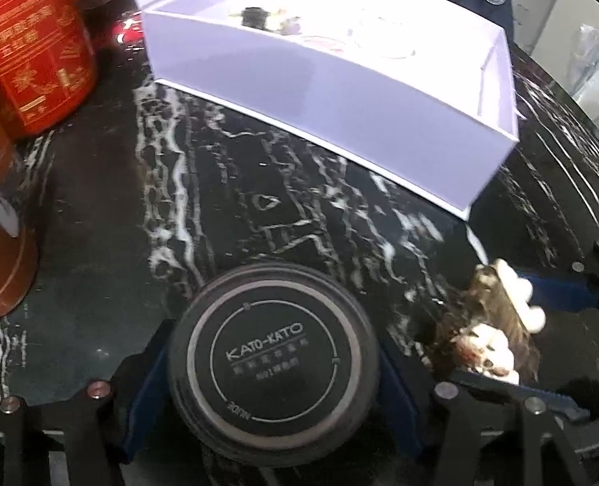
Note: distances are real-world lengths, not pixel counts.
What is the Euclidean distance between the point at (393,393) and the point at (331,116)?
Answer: about 134 mm
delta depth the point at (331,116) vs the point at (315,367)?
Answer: about 70 mm
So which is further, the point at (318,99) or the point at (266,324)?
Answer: the point at (318,99)
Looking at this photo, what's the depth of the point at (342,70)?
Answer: about 136 mm
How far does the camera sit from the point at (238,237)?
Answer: about 146 mm
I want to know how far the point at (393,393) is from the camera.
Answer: about 87 mm
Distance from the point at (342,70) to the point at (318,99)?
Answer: about 24 mm
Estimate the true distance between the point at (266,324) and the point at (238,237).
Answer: about 58 mm
